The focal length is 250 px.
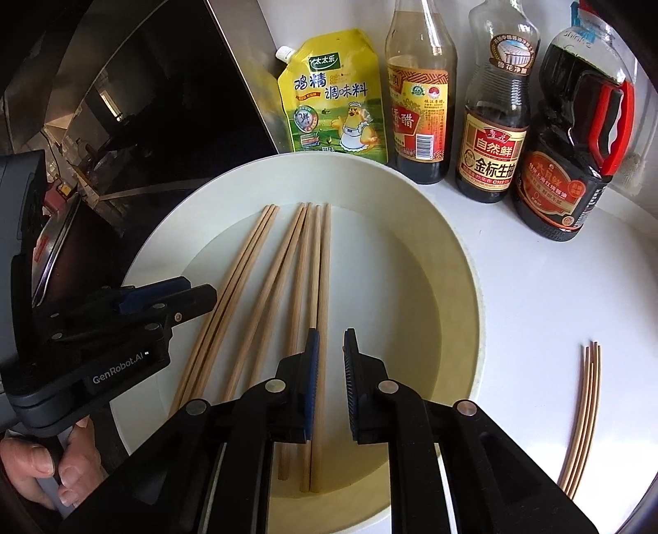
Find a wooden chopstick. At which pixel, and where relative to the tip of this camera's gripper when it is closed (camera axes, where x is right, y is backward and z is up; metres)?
[323, 267], offset (-0.007, -0.074, 0.046)

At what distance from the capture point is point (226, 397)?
0.547ft

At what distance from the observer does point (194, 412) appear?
0.061 meters

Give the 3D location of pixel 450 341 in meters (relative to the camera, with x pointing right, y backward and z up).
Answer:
(0.074, -0.142, -0.038)

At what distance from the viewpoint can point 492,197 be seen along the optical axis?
0.717ft

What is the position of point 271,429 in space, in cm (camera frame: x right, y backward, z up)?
(-1.8, -6.5, -4.5)

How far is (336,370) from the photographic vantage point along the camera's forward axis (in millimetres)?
167

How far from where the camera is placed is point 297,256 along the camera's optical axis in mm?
217

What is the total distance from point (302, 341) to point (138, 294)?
122mm

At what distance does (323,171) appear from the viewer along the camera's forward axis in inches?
8.04

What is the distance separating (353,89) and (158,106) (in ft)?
0.876

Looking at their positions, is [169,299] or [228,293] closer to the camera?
[169,299]

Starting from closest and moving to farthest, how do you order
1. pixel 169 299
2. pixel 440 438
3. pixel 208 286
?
pixel 440 438 → pixel 169 299 → pixel 208 286

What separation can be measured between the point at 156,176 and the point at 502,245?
0.577 m

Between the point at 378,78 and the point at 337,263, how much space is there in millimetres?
208

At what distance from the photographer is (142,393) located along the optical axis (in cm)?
16.6

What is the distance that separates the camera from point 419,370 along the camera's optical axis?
0.154 metres

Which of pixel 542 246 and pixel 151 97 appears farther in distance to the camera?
pixel 151 97
